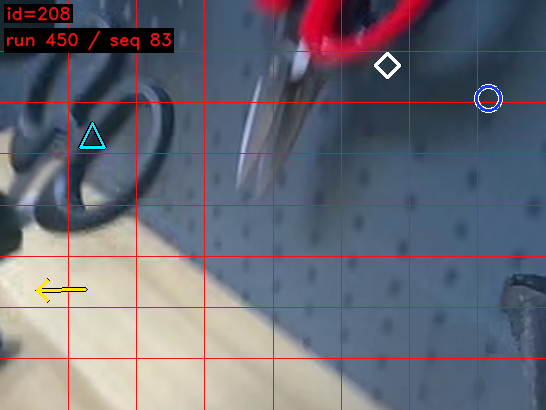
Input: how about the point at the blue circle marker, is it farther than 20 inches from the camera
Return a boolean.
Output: false
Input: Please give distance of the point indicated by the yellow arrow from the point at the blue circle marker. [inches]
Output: 12.0 inches
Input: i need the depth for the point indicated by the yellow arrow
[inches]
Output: 18.3 inches
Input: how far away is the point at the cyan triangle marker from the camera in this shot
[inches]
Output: 8.5 inches
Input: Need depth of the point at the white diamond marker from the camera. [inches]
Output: 11.7 inches
